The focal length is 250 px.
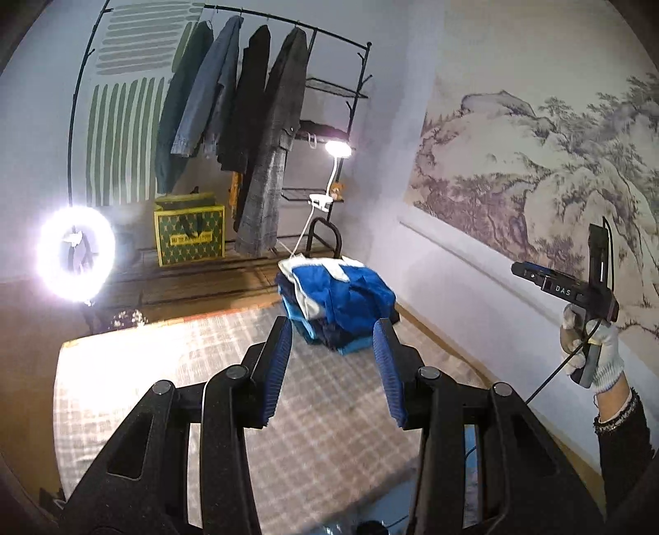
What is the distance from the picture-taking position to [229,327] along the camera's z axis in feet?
2.275

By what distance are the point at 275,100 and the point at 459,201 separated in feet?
3.272

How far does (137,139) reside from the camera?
0.720 metres

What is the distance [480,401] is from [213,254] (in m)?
1.228

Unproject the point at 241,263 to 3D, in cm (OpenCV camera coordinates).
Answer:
(-58.7, 0.1, 161.5)

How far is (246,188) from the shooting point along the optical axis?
1.028m

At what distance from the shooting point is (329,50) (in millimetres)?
1204

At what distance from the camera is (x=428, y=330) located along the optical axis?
1.406 metres

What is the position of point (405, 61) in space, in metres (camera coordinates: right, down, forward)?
(0.503, -1.353, 1.251)

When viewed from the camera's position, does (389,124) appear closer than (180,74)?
No

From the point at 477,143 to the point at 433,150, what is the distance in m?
0.275

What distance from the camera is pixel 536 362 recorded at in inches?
34.39

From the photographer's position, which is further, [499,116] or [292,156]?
[292,156]

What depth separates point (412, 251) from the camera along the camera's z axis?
1484 mm

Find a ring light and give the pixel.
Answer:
(76, 255)

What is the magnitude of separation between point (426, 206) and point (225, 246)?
3.615 ft

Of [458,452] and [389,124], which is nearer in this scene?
[458,452]

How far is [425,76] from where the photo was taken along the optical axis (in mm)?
1168
